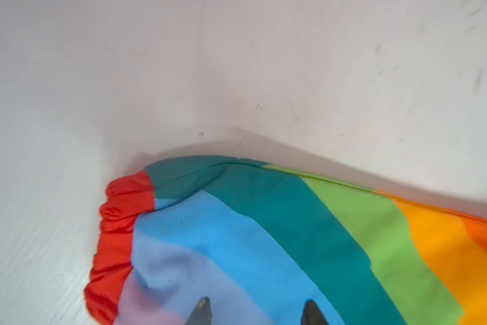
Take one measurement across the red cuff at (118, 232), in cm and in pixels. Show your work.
Actual span ≈ 7.7 cm
Edge pixels: (90, 314), (140, 171)
Apparent span = √((140 − 90)² + (314 − 171)²) = 151 px
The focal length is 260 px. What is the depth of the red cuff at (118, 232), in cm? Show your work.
Depth = focal length × actual span ÷ apparent span = 260 × 7.7 ÷ 151 = 13.3 cm
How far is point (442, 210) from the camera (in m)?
0.18
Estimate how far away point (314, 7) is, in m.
0.17
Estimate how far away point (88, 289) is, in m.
0.14
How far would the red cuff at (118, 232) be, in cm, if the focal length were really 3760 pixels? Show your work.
Depth = focal length × actual span ÷ apparent span = 3760 × 7.7 ÷ 151 = 191.7 cm
